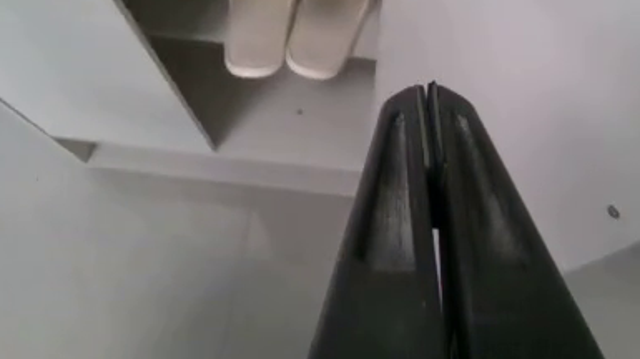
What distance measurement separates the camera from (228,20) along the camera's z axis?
683 millimetres

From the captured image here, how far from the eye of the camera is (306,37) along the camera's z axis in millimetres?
651

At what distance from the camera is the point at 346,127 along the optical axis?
89.3 cm

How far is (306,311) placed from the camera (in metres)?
0.92

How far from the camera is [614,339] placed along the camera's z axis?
88.4 cm

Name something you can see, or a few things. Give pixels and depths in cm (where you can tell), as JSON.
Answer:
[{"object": "open door", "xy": [574, 52]}, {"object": "white slippers", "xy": [295, 15], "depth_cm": 67.1}]

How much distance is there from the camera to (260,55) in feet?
2.16

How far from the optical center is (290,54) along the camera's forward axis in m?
0.66

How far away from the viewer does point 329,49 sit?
0.65 meters
